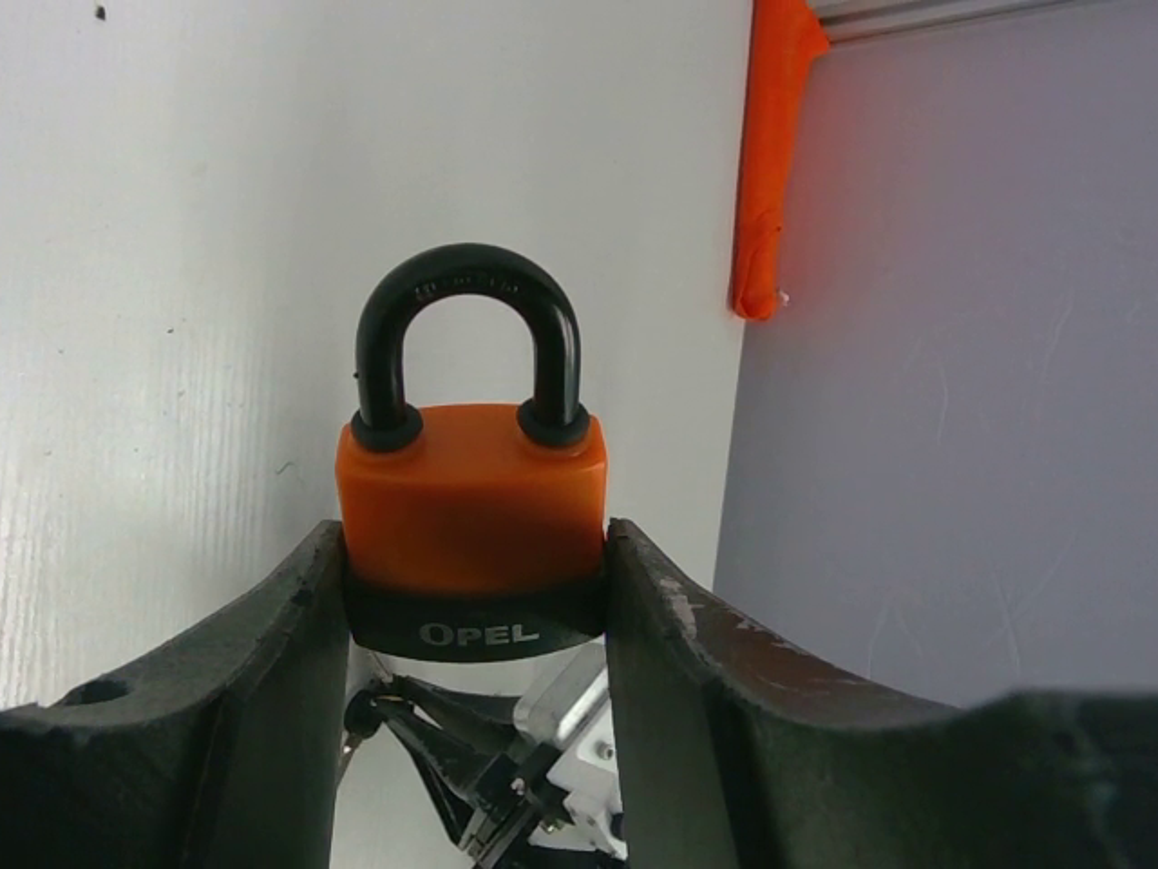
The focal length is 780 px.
Q1. What's the z-distance of the orange padlock from the camera? (Unit: cm)
A1. Roughly 11.8 cm from the viewpoint.

Q2. gripper aperture needed for the orange padlock? (Unit: cm)
A2. The orange padlock: about 4.1 cm.

